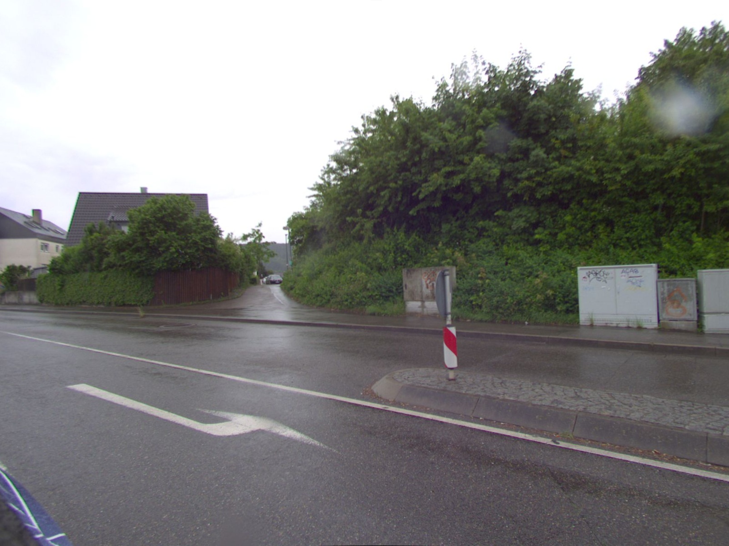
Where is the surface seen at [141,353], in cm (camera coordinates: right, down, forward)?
(-471, 165, 978)

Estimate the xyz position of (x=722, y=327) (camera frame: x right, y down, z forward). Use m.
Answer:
(8.20, 1.21, 10.15)

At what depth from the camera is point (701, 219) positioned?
45.3 ft

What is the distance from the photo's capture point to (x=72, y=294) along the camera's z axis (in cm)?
2656

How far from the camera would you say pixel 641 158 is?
1316cm

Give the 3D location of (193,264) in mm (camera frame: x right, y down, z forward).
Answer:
(-8645, -442, 23394)

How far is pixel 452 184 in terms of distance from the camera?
1588cm

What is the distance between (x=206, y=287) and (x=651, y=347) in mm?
20426

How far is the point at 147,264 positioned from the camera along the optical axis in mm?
22534

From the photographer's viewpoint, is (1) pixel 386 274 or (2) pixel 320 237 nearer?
(1) pixel 386 274

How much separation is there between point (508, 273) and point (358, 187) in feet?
24.7

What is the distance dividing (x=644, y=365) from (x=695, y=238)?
467 centimetres

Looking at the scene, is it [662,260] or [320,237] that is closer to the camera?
[662,260]

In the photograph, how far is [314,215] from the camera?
30.0 metres

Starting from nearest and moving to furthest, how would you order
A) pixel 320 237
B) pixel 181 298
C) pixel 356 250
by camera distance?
pixel 356 250, pixel 181 298, pixel 320 237

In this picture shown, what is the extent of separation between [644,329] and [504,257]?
17.0ft

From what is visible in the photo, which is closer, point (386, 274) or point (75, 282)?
point (386, 274)

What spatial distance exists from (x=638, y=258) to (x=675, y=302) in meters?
2.79

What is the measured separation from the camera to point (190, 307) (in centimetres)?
2264

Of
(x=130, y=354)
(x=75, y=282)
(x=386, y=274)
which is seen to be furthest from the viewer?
(x=75, y=282)

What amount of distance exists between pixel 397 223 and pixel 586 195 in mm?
7633

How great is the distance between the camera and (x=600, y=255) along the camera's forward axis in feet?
46.1

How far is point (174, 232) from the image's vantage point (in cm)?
2338
